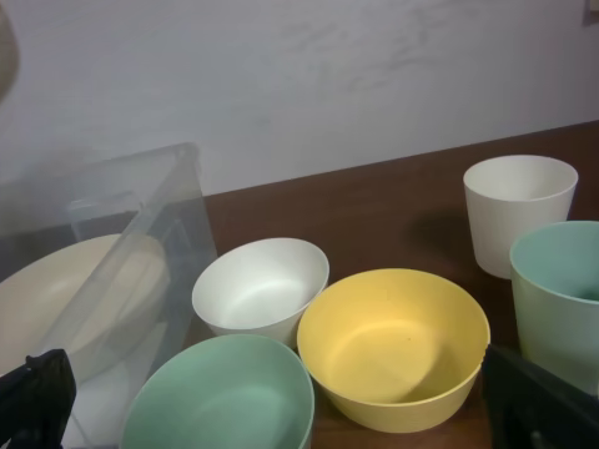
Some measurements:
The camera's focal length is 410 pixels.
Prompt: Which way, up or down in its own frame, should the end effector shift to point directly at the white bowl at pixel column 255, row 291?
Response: It's down in the gripper's frame.

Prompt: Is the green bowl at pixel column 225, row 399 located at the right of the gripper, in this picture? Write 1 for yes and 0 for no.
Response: 0

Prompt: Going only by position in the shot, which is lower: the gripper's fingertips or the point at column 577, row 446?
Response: In the shot, the point at column 577, row 446 appears lower than the gripper's fingertips.

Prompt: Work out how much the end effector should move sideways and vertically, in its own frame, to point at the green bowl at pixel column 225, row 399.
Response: Move the gripper 1.2in to the left and 6.7in down.

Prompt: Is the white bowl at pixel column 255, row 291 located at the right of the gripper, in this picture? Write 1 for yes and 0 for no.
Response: 0

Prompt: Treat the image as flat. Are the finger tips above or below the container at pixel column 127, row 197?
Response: The finger tips appear below the container at pixel column 127, row 197 in the image.

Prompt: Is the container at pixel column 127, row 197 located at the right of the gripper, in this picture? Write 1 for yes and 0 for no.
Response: 0

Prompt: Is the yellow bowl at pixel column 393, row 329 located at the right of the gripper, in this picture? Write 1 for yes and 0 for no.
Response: 1

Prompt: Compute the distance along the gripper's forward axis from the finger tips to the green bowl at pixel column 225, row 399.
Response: The green bowl at pixel column 225, row 399 is 5.7in ahead.

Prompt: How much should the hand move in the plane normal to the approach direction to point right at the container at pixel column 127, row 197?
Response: To center the container at pixel column 127, row 197 on the tool axis, the gripper moves 6.1in to the left and 3.5in down.

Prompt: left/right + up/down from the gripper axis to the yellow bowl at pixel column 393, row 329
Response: You'd move 3.9in to the right and 5.4in down.

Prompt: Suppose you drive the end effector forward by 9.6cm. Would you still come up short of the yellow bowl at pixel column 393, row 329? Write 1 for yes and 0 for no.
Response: 1

